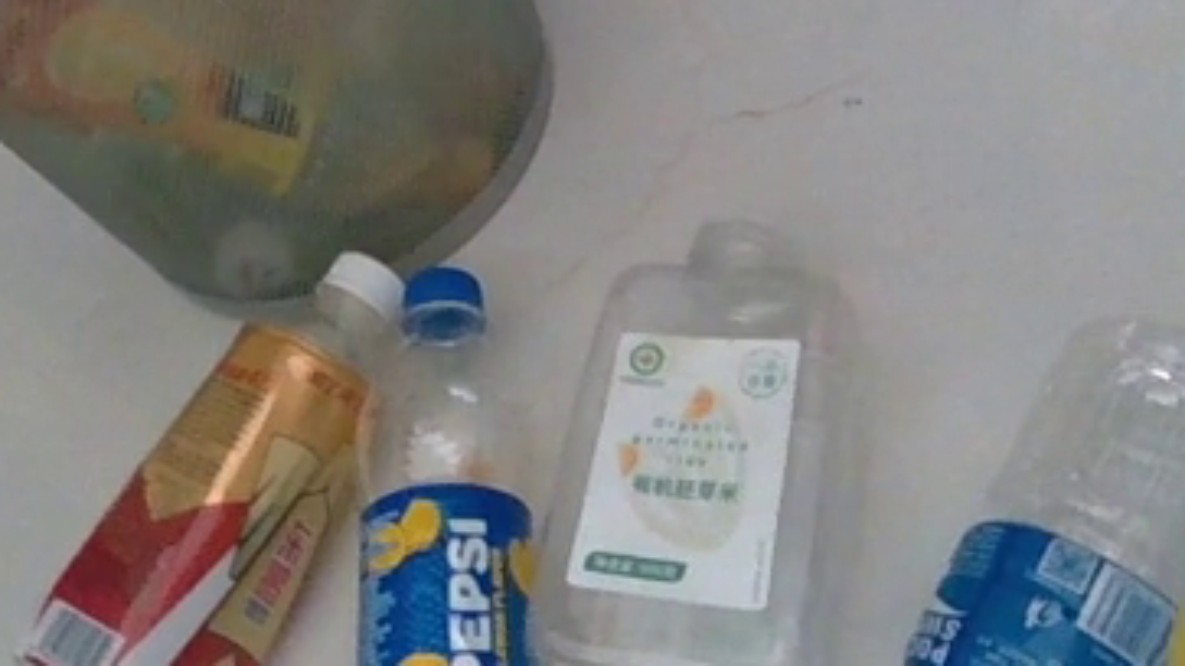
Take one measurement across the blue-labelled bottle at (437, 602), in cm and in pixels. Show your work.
Physical span: about 5.1 cm
Endpoints: (362, 598), (528, 607)
Apparent span = sqrt((528 - 362)^2 + (607 - 598)^2) = 166 px
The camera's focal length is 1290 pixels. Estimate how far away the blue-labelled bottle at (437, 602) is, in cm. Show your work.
Depth = focal length * physical span / apparent span = 1290 * 5.1 / 166 = 39.6 cm
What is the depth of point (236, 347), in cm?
46.4
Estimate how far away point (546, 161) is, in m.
0.554
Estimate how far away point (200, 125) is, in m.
0.440
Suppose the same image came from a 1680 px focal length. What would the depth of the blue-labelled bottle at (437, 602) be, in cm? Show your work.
Depth = focal length * physical span / apparent span = 1680 * 5.1 / 166 = 51.6 cm
